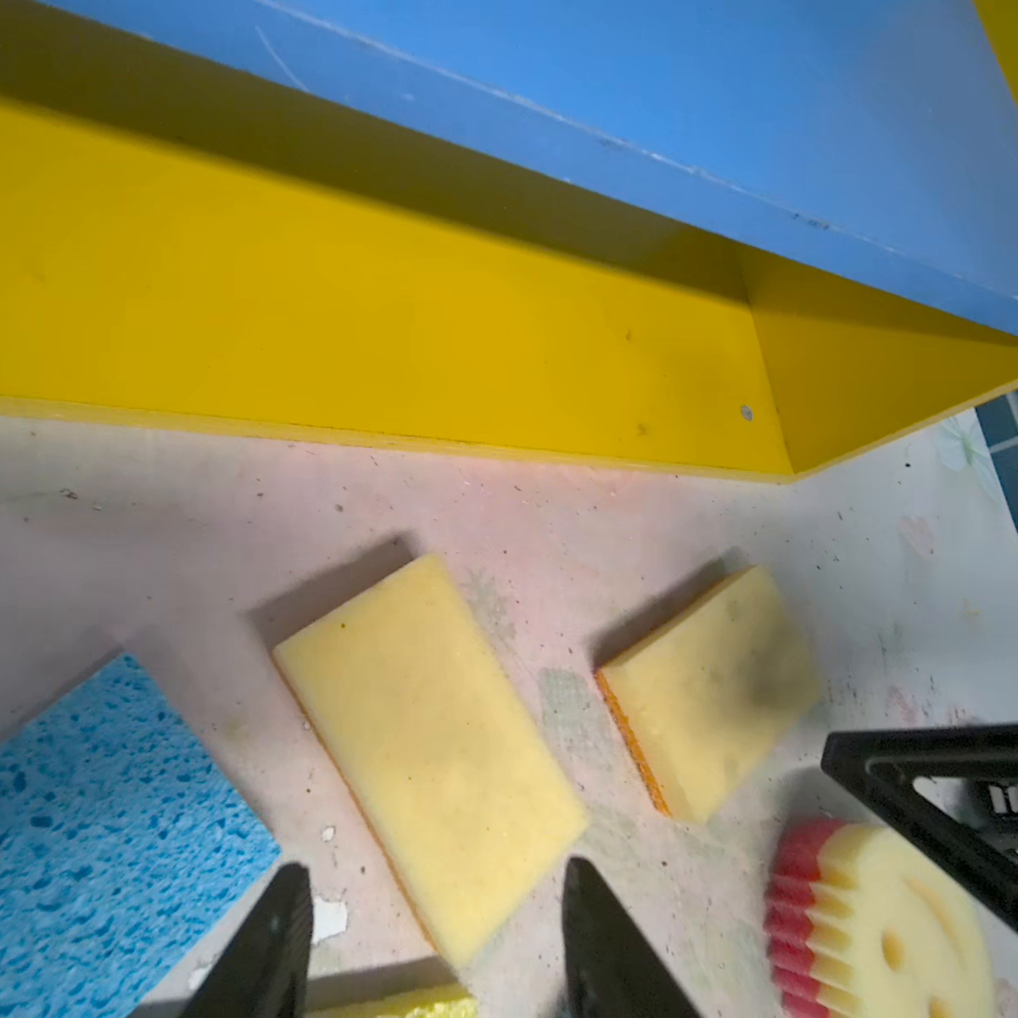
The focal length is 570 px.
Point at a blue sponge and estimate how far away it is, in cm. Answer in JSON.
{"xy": [30, 899], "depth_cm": 15.2}
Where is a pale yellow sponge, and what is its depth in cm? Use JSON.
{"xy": [393, 673], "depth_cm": 20.2}
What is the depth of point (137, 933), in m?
0.159
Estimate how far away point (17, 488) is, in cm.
18.7
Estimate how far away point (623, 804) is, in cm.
25.2
